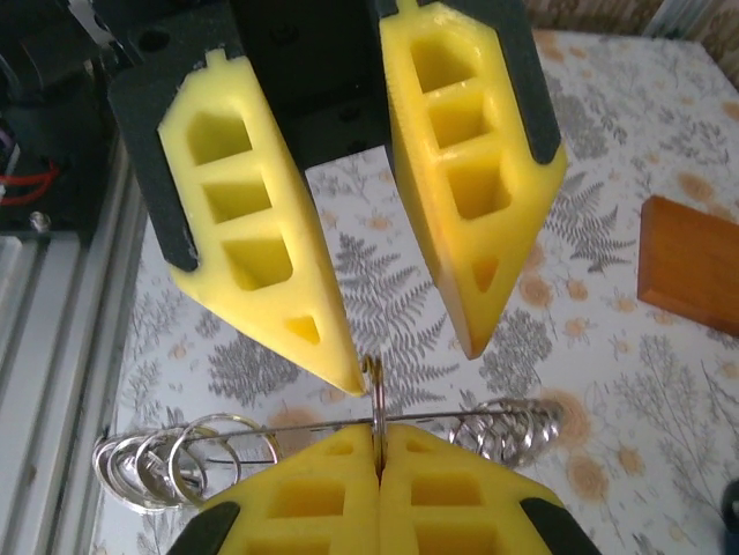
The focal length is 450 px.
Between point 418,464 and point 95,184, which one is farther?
point 95,184

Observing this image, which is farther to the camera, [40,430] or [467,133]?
[40,430]

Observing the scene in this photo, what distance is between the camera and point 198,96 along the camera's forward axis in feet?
0.267

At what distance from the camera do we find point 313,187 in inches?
16.11

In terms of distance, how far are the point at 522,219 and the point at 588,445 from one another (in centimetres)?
30.3

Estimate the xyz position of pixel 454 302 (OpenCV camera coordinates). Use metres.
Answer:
(0.016, 0.005, 0.086)

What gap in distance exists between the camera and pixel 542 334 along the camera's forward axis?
0.363 metres

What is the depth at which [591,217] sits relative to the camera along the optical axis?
438 mm

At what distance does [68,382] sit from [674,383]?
1.473 ft

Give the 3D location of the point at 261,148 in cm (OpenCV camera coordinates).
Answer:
(-2.0, -2.3, 8.1)

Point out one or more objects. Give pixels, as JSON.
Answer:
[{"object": "keyring", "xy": [373, 379]}]

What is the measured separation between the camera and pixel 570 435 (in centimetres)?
32.3

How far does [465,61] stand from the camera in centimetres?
8.5

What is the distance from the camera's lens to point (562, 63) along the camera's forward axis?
572mm

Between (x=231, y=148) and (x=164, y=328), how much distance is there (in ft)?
0.890

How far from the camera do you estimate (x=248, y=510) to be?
0.062 metres

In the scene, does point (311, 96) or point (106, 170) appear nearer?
point (311, 96)

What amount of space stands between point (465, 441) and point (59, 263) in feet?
1.071
